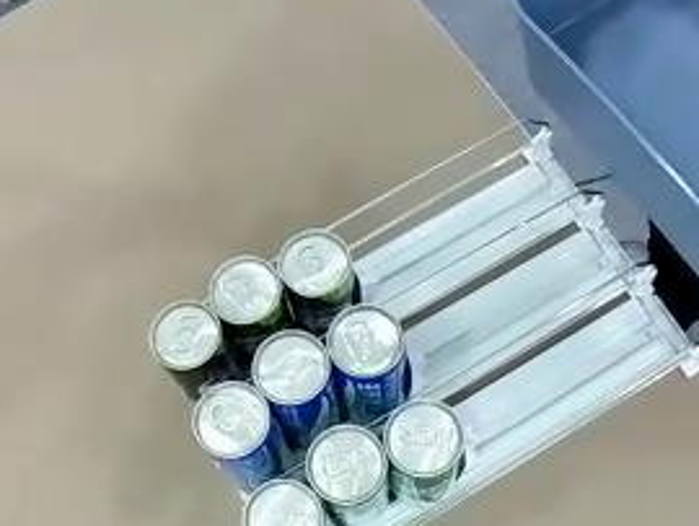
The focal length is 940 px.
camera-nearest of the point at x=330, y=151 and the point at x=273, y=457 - The point at x=273, y=457.
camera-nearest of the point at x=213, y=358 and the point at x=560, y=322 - The point at x=213, y=358.
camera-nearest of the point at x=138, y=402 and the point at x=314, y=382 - The point at x=314, y=382.
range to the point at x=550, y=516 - 69 cm.
